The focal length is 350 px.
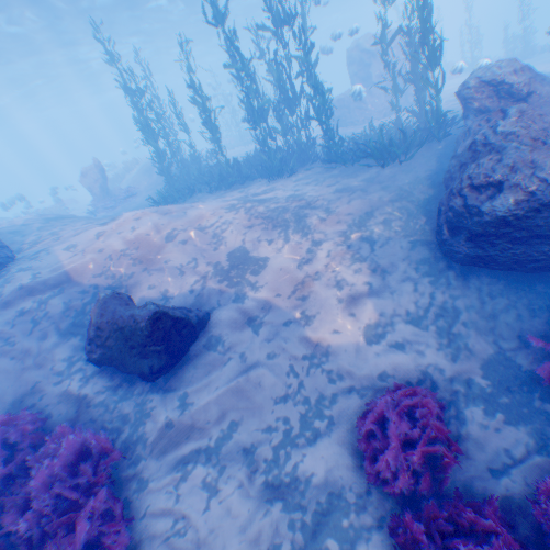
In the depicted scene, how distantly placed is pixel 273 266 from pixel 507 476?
208 inches

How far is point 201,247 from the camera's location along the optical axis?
8.78 metres

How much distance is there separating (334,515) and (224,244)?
6053 millimetres

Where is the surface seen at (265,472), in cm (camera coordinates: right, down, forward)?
(-12, 273, 501)

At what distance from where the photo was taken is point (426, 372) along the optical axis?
5.66 metres

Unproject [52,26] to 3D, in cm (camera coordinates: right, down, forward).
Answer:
(-1672, -1874, 2641)

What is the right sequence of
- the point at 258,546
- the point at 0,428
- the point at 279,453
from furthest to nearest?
the point at 0,428 → the point at 279,453 → the point at 258,546

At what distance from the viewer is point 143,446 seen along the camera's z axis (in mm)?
5846

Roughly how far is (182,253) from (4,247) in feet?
20.5

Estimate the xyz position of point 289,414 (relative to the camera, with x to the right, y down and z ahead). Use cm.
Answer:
(24, 217, 559)

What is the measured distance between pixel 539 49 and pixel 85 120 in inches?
3379

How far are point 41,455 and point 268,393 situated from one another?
11.5ft

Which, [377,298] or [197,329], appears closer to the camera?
[377,298]

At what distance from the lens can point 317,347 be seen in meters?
6.27

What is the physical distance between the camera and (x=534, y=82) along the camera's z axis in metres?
8.24

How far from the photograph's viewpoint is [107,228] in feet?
32.7

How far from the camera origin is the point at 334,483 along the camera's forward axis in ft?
15.6

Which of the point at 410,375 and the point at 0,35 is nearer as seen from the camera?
the point at 410,375

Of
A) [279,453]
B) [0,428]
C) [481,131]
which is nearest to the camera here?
[279,453]

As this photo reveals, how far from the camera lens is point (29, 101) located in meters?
46.6

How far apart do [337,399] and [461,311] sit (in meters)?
2.74

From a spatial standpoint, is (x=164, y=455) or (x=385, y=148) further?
(x=385, y=148)

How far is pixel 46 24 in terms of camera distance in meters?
25.8
